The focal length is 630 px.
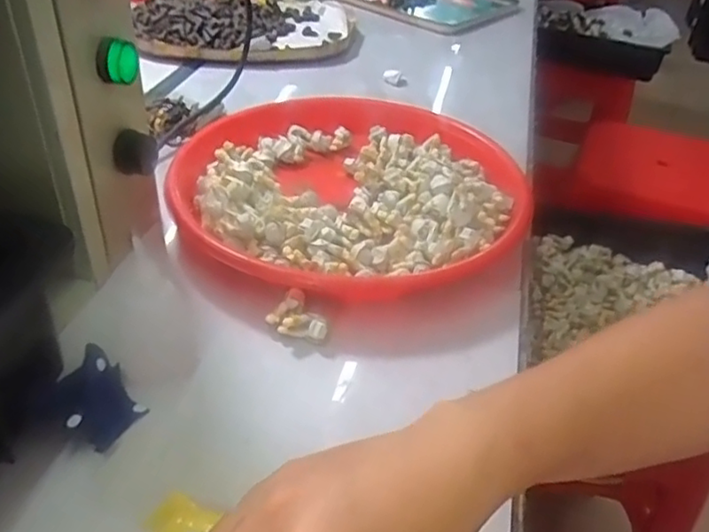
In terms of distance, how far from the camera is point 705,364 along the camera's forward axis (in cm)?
31.0

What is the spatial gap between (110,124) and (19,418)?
20.2 centimetres

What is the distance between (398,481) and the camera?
0.770 feet

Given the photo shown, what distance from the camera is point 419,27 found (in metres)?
0.923

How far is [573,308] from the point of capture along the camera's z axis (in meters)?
0.811

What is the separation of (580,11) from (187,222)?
181.1 centimetres

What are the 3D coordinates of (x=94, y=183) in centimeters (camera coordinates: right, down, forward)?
(-17.3, -5.5, 42.1)

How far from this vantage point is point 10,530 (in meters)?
0.312

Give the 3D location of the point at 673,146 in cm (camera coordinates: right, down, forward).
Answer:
(63.7, -23.8, 126.6)

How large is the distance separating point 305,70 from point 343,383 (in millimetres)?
514

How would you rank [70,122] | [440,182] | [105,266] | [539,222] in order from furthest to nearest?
[539,222]
[440,182]
[105,266]
[70,122]

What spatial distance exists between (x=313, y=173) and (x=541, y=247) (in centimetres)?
38.5

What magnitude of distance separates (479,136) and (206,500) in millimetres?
414

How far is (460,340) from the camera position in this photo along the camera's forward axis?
0.427 m

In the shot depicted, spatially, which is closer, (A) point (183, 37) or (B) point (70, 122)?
(B) point (70, 122)

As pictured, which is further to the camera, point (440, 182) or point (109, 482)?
point (440, 182)

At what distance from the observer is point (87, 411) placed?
0.350 m

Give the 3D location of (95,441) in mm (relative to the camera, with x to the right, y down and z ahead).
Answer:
(-142, 96, 346)

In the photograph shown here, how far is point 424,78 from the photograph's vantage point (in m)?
0.872

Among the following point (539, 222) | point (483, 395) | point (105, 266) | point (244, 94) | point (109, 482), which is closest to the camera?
point (483, 395)

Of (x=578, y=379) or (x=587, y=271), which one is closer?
(x=578, y=379)

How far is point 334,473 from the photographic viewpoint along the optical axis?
0.791 ft

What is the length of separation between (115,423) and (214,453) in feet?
0.192
